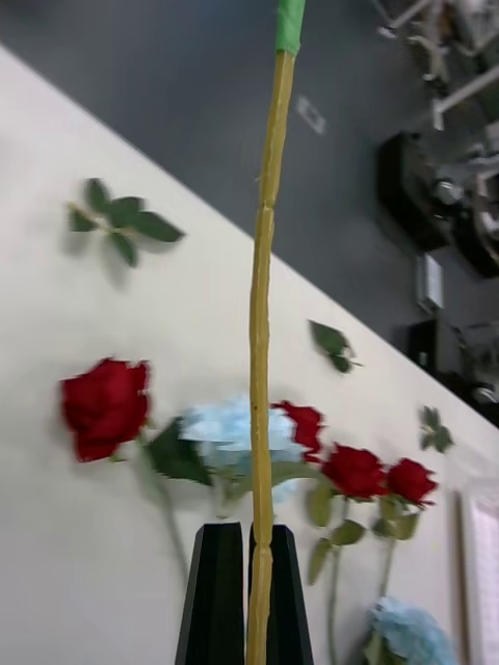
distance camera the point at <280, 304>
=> about 61.1 cm
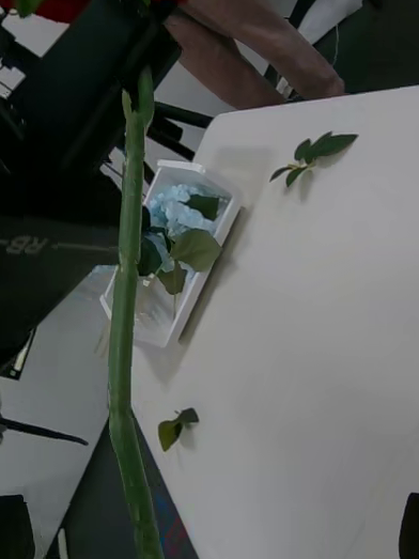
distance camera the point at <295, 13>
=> about 258.4 cm
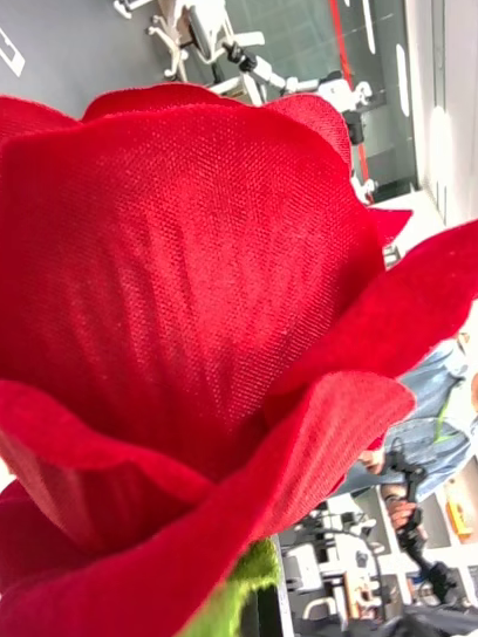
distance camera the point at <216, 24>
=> about 463.9 cm
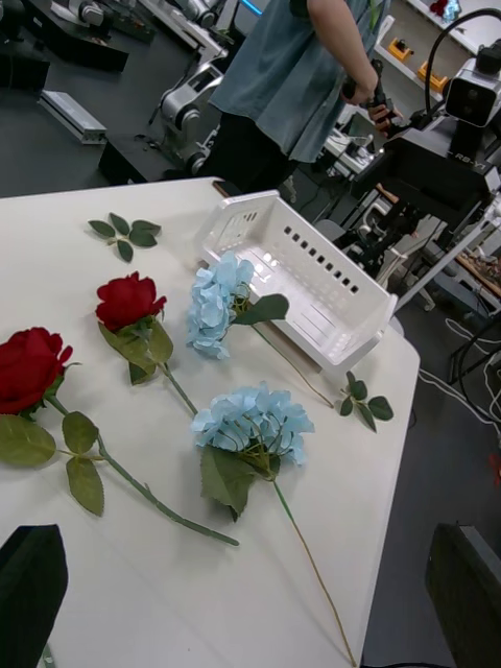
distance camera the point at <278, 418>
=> about 48.7 cm
